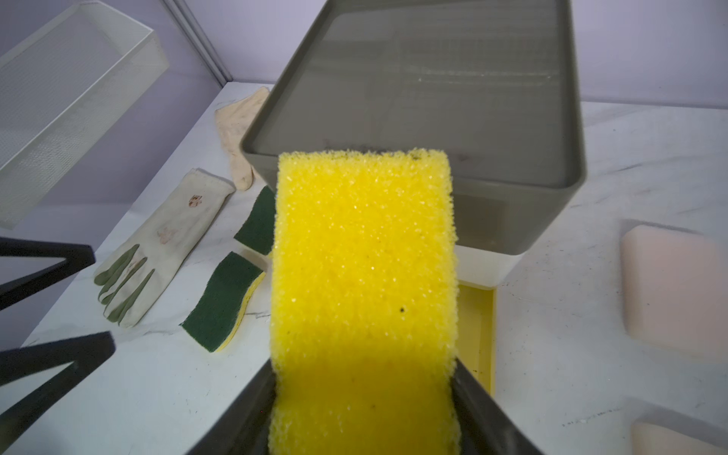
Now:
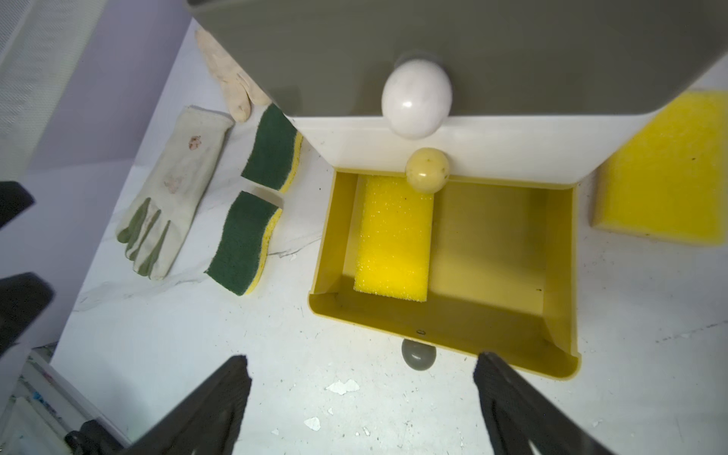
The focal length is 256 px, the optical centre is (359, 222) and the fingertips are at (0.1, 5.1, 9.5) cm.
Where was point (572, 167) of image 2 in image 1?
[489, 276]
